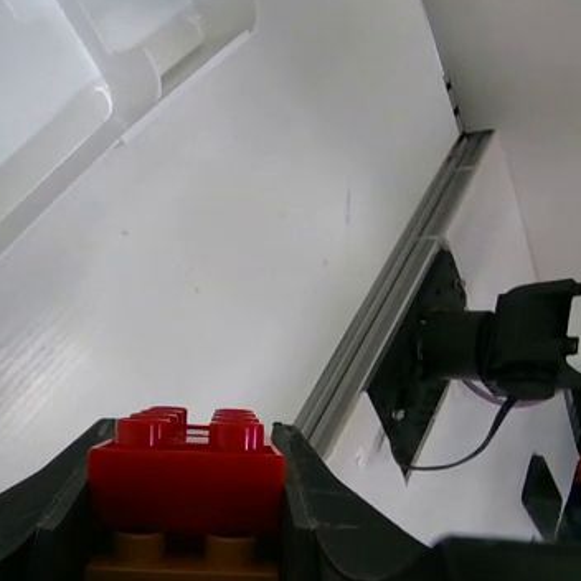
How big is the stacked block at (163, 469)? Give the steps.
Actual span: about 3.3 cm
Edge pixels: (89, 466), (284, 475)
Span in the image = sqrt((284 - 89)^2 + (475 - 466)^2) = 195 px
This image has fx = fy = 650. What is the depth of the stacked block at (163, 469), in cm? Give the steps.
Depth = focal length * actual span / span in the image = 650 * 3.3 / 195 = 11.0 cm
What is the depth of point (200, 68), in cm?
33.1
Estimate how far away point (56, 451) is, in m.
0.32
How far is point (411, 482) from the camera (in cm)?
60.8
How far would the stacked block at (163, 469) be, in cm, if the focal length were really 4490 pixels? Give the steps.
Depth = focal length * actual span / span in the image = 4490 * 3.3 / 195 = 76.0 cm
